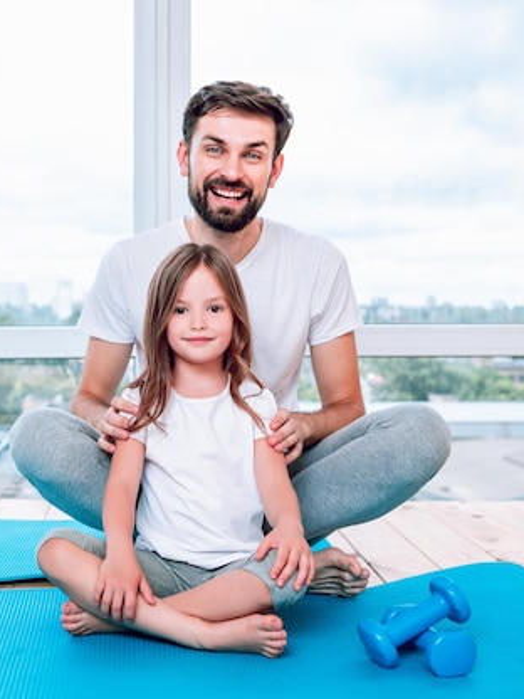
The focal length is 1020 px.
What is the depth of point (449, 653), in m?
1.443
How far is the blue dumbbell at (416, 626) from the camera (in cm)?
151.7
